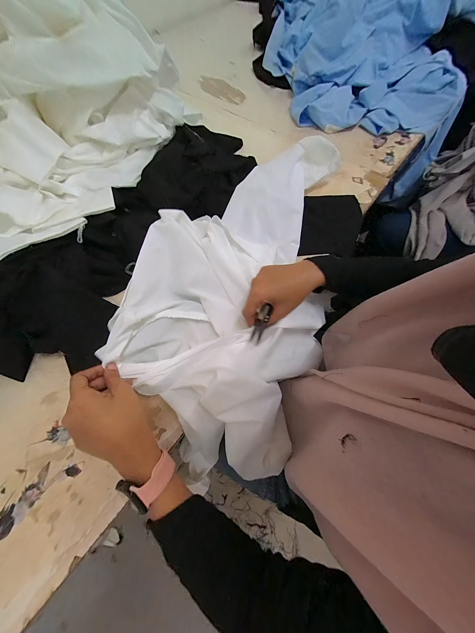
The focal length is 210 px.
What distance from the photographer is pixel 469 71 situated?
712 millimetres

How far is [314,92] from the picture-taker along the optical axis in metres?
0.587

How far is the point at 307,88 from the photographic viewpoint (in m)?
0.607

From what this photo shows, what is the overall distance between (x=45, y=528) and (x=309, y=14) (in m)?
1.327

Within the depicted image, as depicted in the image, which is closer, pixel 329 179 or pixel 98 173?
pixel 98 173

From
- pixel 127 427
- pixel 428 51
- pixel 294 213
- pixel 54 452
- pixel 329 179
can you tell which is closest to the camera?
pixel 127 427

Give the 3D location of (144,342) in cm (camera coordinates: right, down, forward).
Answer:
(-15.0, 4.2, 33.1)

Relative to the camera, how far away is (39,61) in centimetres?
36.7

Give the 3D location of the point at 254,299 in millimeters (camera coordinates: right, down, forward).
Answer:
(24, -23, 292)

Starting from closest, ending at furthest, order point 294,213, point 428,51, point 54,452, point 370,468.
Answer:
point 370,468 → point 54,452 → point 294,213 → point 428,51

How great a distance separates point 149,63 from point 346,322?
64.3cm

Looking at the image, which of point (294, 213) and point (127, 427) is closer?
point (127, 427)

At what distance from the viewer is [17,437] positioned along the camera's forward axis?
0.318 meters

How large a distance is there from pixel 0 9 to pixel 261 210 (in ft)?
1.762

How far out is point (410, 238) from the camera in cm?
71.0

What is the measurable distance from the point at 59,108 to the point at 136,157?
16.7cm

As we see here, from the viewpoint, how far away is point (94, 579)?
0.490 meters

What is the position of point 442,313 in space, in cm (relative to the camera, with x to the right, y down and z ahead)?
(18.5, -0.2, 18.5)

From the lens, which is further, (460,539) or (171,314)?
(171,314)

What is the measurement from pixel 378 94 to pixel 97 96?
0.726 m

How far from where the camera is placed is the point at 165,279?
33.6 centimetres

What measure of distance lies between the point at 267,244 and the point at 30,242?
44.0cm

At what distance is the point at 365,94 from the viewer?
0.596 meters
